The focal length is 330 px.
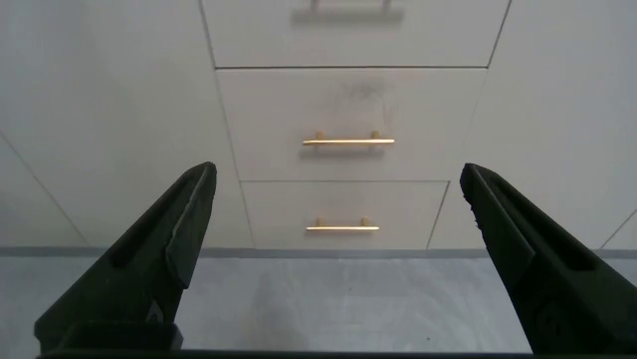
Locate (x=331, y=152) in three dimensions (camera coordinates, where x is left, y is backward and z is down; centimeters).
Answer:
(-2.5, -57.7, -4.9)

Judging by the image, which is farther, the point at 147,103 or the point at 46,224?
the point at 46,224

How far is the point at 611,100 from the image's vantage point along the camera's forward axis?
50.7 centimetres

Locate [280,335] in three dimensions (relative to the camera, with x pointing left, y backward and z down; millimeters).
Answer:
(83, -721, 344)

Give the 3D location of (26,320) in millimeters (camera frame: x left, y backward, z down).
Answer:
(675, -752, 325)

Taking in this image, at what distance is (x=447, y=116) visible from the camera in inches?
20.75

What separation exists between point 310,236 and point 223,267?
0.261 m

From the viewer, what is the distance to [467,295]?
0.799m

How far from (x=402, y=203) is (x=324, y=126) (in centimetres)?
24.7

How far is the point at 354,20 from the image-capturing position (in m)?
0.431

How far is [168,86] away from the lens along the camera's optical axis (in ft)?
1.638

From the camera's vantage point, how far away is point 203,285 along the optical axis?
80.1cm

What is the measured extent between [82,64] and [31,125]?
17.7 cm

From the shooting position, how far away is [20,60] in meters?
0.477

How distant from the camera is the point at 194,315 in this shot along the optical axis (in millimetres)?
746

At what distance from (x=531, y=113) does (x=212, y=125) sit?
523 mm

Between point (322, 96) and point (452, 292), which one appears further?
point (452, 292)

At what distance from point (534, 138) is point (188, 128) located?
1.940 feet

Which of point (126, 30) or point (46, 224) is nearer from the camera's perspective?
point (126, 30)

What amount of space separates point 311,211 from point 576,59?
1.655 ft

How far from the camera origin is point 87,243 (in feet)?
2.557
